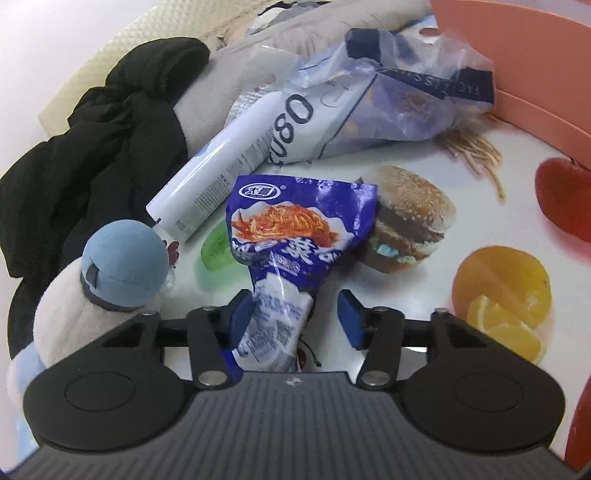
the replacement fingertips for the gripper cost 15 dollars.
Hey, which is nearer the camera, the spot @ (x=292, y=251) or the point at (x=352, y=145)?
the spot @ (x=292, y=251)

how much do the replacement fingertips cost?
they cost 15 dollars.

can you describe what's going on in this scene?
a gripper with black and blue fingertips is reaching toward a shiny packet on a white surface printed with food pictures. around it are a white tube, a clear plastic package, part of a plush toy and a pinkish box. some crumpled fabric is piled up in the back left.

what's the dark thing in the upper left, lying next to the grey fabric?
a bunched-up black cloth

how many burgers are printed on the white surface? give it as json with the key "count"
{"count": 1}

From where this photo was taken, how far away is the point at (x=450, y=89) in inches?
about 6.7in

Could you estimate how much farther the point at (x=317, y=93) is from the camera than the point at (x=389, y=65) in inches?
about 1.5in

